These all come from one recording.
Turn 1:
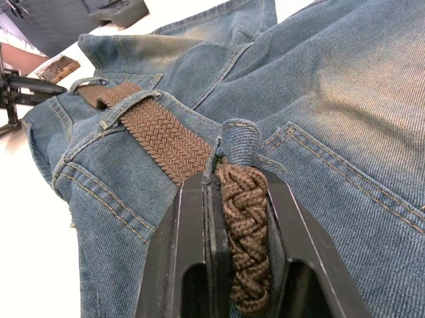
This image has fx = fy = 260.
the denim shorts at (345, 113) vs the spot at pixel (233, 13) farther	the spot at pixel (233, 13)
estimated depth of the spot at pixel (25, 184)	24.2 cm
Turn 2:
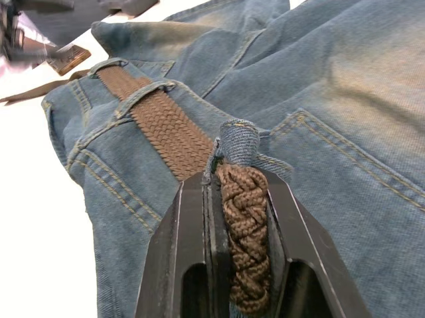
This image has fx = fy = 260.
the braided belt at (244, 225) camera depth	6.3 cm
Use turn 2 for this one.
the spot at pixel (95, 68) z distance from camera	25.9 cm
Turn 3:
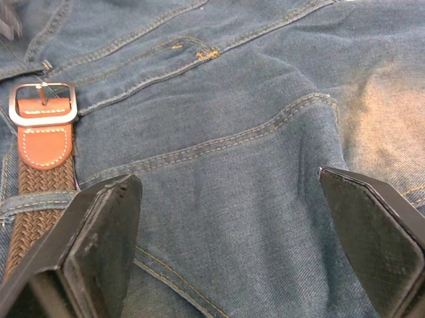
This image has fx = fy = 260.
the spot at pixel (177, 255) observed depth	12.3 cm
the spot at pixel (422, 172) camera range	14.2 cm
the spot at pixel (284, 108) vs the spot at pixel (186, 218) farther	the spot at pixel (284, 108)
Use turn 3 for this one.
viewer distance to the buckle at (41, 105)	15.5 cm
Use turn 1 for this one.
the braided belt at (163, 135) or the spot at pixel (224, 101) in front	the braided belt at (163, 135)
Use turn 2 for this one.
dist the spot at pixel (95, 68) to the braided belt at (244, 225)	25.4 cm
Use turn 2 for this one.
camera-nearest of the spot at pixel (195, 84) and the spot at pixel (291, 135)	the spot at pixel (291, 135)
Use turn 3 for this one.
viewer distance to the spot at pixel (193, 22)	23.4 cm
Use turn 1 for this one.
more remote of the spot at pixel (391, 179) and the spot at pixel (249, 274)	the spot at pixel (391, 179)
